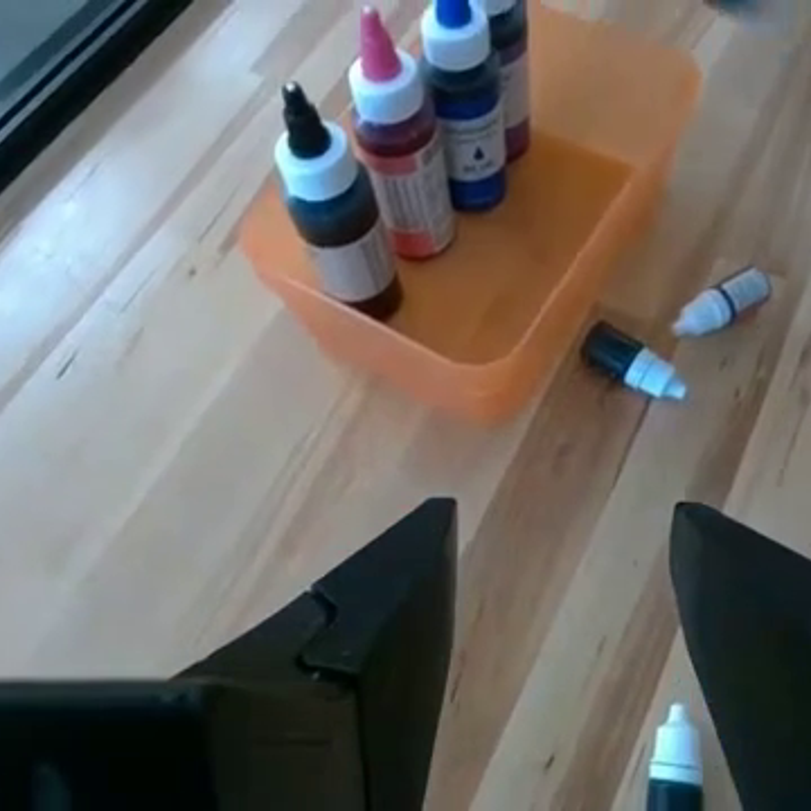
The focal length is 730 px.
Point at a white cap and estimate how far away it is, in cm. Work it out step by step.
Pixel: (321, 176)
Edges: (282, 175), (348, 151)
Apparent span = √((348 - 282)² + (175 - 151)²) = 70 px
Physical span ≈ 2.5 cm
Depth = focal length · physical span / apparent span = 730 · 2.5 / 70 = 26.1 cm
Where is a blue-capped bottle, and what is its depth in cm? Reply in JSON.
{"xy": [462, 64], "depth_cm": 29.7}
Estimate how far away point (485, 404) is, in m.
0.291
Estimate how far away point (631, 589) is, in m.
0.287
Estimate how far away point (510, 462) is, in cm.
31.3
